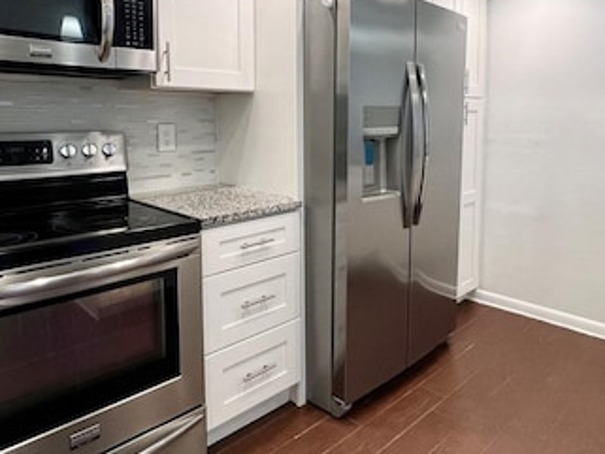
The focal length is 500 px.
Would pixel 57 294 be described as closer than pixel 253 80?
Yes

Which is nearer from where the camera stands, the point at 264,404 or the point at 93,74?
the point at 93,74

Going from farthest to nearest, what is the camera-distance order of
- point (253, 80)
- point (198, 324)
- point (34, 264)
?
point (253, 80) > point (198, 324) > point (34, 264)

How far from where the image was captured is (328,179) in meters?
2.09

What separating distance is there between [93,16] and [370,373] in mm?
1807

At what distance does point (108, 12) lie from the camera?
1734mm

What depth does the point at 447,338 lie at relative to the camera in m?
2.88

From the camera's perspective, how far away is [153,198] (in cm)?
226

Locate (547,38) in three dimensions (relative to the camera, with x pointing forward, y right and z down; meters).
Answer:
(2.75, 1.49, -1.14)

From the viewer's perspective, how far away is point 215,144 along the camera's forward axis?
2.57 metres

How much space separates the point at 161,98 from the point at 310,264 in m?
1.01

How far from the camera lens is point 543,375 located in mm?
2512

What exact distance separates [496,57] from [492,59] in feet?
0.10

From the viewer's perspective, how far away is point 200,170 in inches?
100.0

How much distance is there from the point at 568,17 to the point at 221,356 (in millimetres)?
2580

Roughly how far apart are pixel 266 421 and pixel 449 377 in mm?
906

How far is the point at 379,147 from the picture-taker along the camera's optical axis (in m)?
2.24

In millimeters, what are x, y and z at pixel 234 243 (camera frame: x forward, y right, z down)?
(2004, -243, 48)

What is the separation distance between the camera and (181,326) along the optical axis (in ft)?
6.15

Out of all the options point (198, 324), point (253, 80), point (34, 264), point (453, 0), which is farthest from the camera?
point (453, 0)

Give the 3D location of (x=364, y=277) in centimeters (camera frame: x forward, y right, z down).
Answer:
(220, 28, 20)

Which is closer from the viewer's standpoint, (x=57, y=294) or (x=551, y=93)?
(x=57, y=294)

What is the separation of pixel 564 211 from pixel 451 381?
123cm
